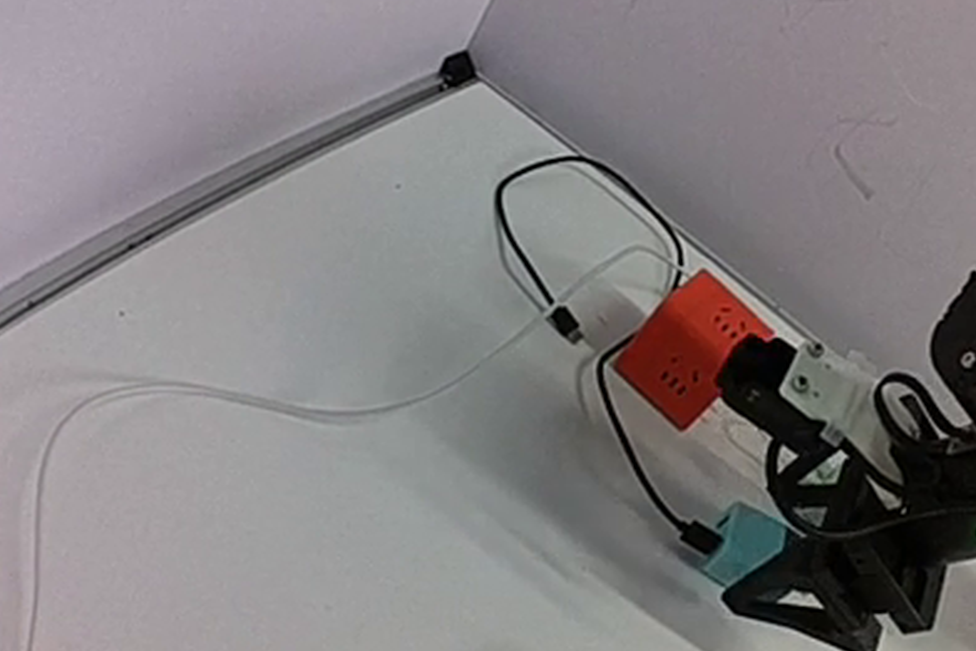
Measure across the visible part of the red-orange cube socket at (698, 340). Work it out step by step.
Actual size ≈ 7.8 cm
Endpoints: (646, 396), (738, 299)
Size in pixels = √((738 - 646)² + (396 - 299)²) = 134 px
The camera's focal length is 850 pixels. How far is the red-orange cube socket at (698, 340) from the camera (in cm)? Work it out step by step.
Depth = focal length · actual size / size in pixels = 850 · 7.8 / 134 = 49.5 cm
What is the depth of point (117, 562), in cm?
28.3
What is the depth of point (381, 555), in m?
0.347
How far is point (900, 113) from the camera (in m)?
0.553
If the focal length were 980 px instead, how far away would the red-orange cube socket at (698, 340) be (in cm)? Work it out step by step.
Depth = focal length · actual size / size in pixels = 980 · 7.8 / 134 = 57.0 cm
